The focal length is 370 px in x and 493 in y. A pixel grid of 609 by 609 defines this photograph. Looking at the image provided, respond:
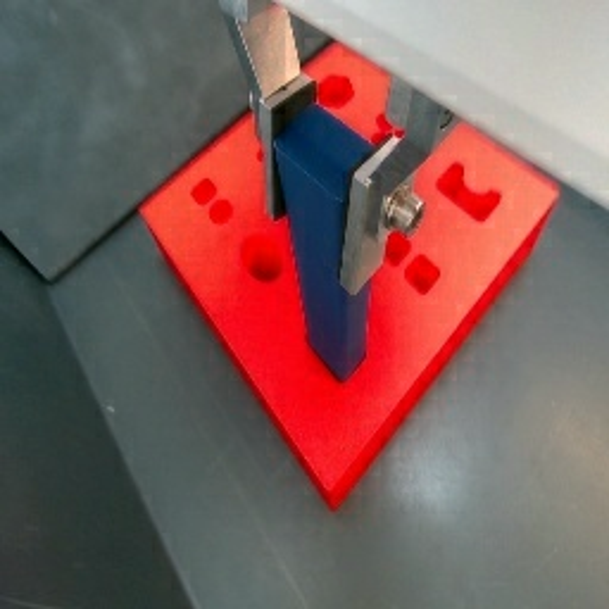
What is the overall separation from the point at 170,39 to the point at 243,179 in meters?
0.165

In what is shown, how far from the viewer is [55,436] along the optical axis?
0.778 feet

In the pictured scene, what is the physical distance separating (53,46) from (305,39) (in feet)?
0.862

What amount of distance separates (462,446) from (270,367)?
0.448ft

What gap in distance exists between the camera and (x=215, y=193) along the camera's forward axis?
1.063ft

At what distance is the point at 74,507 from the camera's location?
0.696 feet

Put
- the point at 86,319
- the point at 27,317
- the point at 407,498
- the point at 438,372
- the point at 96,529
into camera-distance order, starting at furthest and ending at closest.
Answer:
1. the point at 86,319
2. the point at 27,317
3. the point at 438,372
4. the point at 407,498
5. the point at 96,529

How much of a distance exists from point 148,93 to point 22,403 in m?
0.249

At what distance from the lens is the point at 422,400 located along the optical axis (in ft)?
0.875

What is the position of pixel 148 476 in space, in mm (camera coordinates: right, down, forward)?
(-108, 92, 269)

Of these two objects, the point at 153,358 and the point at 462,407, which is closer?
the point at 462,407

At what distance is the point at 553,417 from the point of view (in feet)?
0.824

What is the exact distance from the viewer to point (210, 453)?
270 mm

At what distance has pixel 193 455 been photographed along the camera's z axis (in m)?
0.271

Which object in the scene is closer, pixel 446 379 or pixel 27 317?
pixel 446 379

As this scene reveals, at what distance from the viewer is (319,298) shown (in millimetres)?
179

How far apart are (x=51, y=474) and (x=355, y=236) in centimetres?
20.5

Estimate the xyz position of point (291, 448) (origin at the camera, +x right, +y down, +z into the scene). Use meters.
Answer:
(-0.004, 0.072, 0.254)

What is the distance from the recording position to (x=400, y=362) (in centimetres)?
22.8

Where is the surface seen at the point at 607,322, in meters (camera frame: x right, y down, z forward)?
(0.230, 0.008, 0.273)

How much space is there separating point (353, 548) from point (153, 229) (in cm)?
23.0

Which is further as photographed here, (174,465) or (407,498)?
(174,465)

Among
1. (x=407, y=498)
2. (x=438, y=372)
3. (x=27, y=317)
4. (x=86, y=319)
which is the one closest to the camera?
(x=407, y=498)
